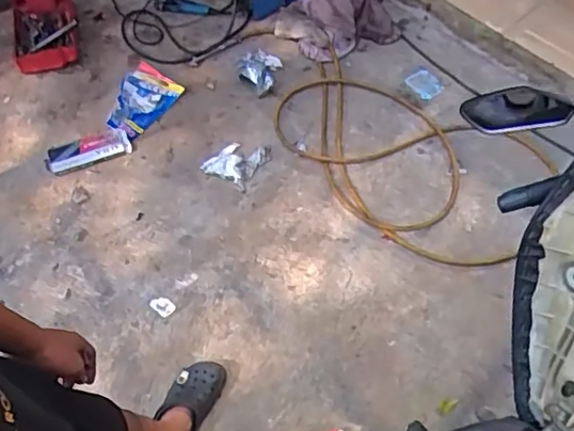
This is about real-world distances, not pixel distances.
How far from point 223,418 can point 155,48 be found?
1.432m

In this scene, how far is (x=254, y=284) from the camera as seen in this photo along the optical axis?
1753 millimetres

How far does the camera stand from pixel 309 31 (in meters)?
2.285

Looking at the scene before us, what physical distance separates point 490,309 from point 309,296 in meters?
0.497

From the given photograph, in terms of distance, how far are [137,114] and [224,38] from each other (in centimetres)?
49.3

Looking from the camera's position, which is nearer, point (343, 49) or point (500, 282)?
point (500, 282)

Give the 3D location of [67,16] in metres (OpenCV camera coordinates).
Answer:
(-0.861, -0.781, 2.368)

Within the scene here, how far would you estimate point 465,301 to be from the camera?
1.734 meters

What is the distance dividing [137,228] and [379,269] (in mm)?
732

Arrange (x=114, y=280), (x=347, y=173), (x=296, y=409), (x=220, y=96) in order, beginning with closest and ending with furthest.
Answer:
(x=296, y=409), (x=114, y=280), (x=347, y=173), (x=220, y=96)

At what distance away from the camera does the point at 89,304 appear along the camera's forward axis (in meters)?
1.707

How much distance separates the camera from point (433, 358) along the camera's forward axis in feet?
5.457

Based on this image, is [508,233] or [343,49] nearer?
[508,233]

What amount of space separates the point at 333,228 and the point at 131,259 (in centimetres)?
60.8

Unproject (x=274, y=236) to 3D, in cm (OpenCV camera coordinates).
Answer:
(-3.7, 6.2, 182.5)

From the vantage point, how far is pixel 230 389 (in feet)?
5.189

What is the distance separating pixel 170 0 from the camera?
2495 millimetres

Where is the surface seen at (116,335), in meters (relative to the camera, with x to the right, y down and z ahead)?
(-0.470, 0.332, 1.662)

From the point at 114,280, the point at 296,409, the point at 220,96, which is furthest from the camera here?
the point at 220,96

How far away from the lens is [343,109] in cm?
215.0

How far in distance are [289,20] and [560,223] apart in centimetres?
172.2

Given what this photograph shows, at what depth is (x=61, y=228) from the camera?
1.828 meters

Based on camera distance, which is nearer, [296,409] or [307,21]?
[296,409]
